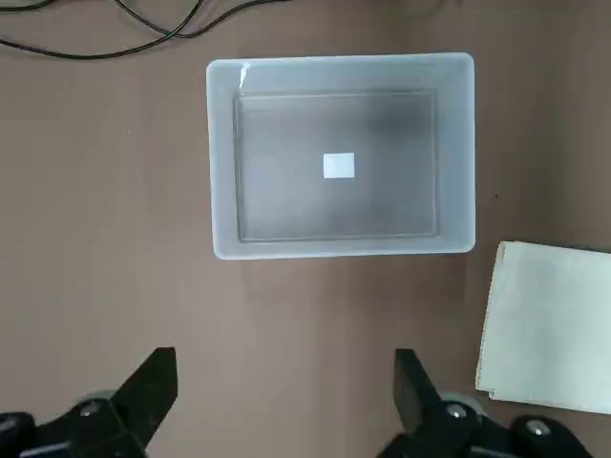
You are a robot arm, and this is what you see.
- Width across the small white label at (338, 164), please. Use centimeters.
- around 4.4 cm
